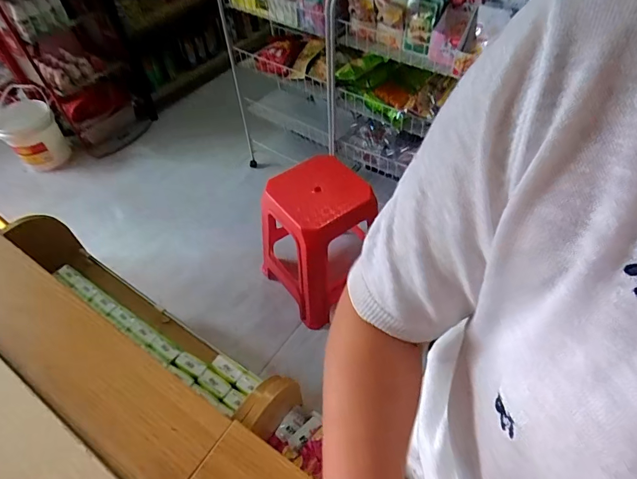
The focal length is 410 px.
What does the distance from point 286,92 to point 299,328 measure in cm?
111.0

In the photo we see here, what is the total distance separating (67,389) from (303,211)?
0.804 m

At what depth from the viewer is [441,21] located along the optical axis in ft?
3.871

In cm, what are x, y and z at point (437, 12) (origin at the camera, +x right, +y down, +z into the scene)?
(34.1, -65.1, 117.6)

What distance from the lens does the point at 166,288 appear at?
5.322 feet

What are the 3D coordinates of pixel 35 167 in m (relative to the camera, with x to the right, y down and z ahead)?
(-1.508, -0.382, 2.181)

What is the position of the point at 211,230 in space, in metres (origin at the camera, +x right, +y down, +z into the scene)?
(-0.499, -0.043, 1.907)

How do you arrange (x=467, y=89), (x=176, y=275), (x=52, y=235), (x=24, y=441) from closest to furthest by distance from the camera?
(x=467, y=89) → (x=24, y=441) → (x=52, y=235) → (x=176, y=275)

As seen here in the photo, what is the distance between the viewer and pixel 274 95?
1.918m

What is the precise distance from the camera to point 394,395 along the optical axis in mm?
324

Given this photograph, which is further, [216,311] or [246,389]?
[216,311]

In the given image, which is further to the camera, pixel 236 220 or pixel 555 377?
pixel 236 220

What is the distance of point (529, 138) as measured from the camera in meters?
0.194

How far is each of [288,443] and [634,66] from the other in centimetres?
60.3

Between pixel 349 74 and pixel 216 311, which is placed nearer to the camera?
pixel 349 74

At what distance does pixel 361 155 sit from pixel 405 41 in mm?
468

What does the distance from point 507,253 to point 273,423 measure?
0.515 metres

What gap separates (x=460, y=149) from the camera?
22.9 cm

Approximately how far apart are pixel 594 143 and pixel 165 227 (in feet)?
6.179

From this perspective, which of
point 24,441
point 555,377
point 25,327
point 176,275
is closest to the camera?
point 555,377

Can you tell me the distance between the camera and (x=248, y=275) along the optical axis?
5.504 ft

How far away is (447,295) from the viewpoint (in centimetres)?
28.5

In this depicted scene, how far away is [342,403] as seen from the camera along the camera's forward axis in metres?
0.321
